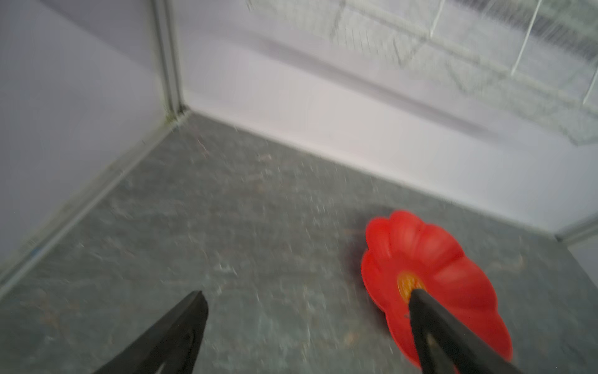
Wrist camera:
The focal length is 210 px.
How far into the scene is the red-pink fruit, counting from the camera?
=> I can't see the red-pink fruit here.
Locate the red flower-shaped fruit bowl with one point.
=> 420,239
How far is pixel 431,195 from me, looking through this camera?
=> I'd estimate 0.599m.
